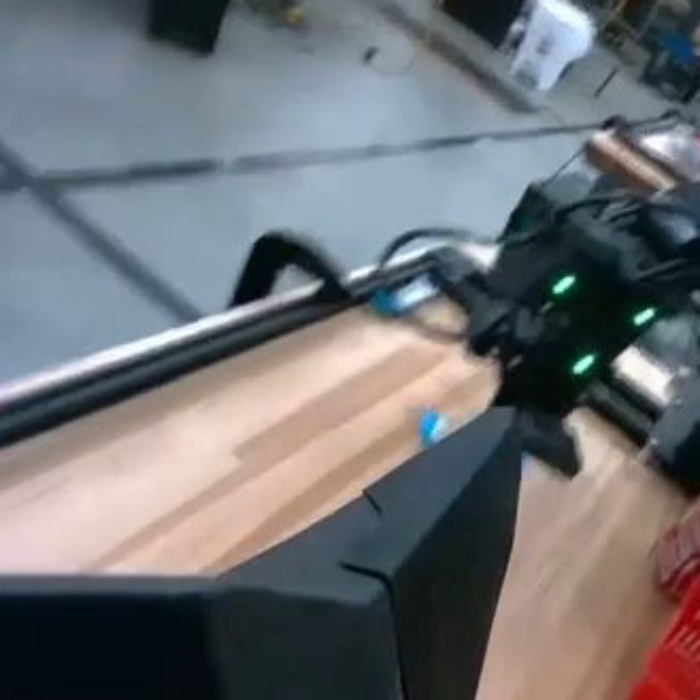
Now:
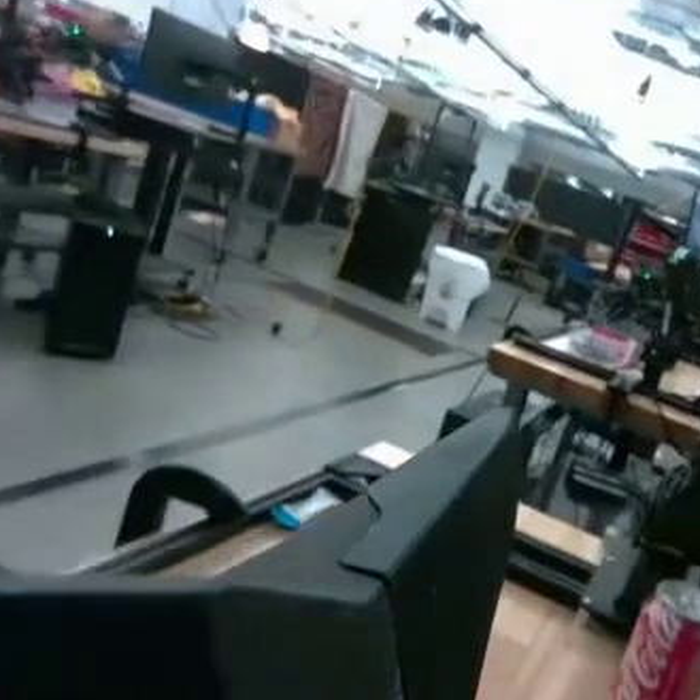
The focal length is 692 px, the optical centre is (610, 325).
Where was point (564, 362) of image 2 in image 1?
[660, 166]
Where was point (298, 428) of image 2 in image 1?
[382, 164]
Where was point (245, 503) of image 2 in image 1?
[350, 283]
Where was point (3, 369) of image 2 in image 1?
[110, 44]
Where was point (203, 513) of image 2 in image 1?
[311, 286]
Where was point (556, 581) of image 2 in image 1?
[628, 415]
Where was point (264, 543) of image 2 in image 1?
[364, 328]
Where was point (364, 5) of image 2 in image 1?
out of view
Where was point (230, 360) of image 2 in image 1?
[323, 79]
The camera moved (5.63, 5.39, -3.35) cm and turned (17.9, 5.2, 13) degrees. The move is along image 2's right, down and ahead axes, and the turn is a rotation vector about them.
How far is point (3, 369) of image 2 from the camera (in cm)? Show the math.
Same point in image 1: (110, 44)
Lens distortion: too large to triangulate
Depth ≈ 261.2 cm
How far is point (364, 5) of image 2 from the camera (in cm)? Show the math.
Same point in image 1: out of view, so can't triangulate
Depth ≈ 546.6 cm
